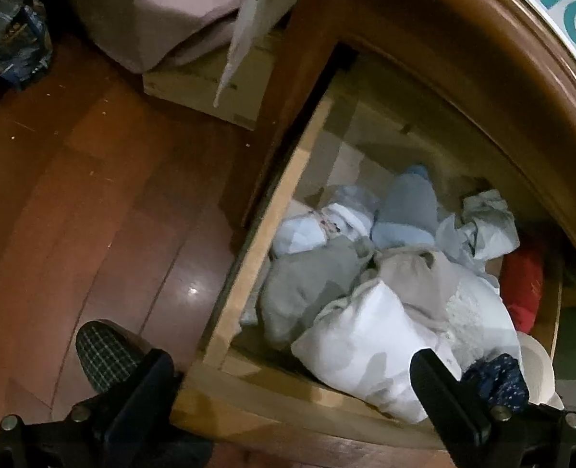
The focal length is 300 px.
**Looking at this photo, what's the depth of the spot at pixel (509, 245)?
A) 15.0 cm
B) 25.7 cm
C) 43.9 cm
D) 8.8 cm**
B

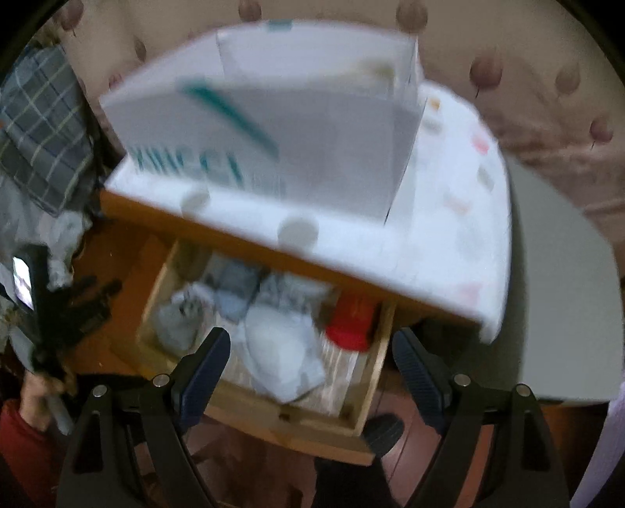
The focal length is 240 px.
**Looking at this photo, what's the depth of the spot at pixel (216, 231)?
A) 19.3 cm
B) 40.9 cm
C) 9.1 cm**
A

